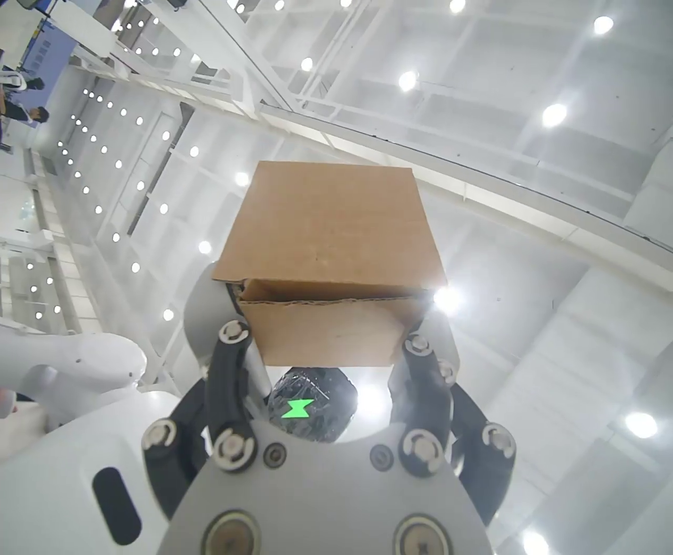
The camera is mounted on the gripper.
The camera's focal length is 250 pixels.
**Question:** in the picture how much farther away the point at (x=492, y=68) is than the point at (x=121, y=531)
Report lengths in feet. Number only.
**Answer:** 11.2

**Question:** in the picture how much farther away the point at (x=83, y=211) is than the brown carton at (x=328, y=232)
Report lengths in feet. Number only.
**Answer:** 19.9

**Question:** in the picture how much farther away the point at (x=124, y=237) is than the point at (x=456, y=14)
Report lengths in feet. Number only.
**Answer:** 7.6

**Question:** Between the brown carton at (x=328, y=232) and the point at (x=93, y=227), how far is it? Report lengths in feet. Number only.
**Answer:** 28.5

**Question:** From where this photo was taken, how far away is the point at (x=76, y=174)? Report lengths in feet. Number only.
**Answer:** 19.6

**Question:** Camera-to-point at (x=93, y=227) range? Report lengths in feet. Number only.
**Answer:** 20.2

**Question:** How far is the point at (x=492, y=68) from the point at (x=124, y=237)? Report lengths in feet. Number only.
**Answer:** 26.9

